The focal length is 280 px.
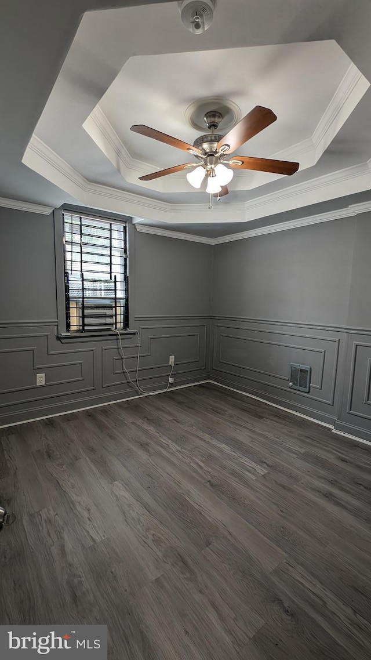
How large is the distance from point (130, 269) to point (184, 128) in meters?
1.77

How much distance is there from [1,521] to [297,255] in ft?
11.5

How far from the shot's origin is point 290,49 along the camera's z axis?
138 cm

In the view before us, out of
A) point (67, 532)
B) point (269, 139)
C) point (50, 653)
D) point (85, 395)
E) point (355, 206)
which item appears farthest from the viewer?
point (85, 395)

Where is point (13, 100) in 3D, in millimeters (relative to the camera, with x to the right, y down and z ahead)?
(-800, -1069, 1297)

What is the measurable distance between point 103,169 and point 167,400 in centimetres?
267

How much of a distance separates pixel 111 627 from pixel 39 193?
9.66 feet

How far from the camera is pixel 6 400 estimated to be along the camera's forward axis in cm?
280

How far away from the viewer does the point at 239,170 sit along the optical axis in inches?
107

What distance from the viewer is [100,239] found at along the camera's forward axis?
3330 mm

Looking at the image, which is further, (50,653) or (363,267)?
(363,267)

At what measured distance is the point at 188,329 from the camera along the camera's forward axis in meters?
4.26

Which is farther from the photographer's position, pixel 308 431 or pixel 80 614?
pixel 308 431

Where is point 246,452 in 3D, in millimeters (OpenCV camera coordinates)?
(530, 1073, 2439)

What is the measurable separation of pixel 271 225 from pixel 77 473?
3.33m

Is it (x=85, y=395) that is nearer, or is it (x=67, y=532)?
(x=67, y=532)

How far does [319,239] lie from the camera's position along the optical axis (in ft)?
10.0

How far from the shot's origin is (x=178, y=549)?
58.4 inches

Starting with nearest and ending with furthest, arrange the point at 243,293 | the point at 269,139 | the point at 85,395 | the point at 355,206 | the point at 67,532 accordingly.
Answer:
the point at 67,532 → the point at 269,139 → the point at 355,206 → the point at 85,395 → the point at 243,293

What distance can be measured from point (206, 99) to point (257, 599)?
2732mm

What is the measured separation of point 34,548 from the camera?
1466 mm

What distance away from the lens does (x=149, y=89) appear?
1697mm

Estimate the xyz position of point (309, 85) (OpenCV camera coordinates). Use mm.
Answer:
(718, -1418, 1618)
